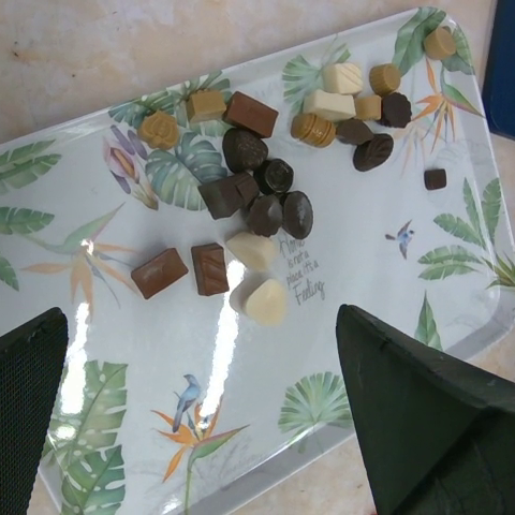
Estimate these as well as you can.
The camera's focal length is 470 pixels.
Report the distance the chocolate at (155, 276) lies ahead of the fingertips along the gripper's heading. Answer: It's 11.1 cm.
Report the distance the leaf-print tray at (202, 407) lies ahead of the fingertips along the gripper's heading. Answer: It's 5.9 cm.
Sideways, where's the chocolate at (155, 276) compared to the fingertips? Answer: Around 3.2 cm to the left.
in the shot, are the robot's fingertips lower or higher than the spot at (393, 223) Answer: The robot's fingertips are lower in the shot.
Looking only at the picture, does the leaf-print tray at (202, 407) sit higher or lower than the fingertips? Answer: In the picture, the leaf-print tray at (202, 407) appears lower than the fingertips.
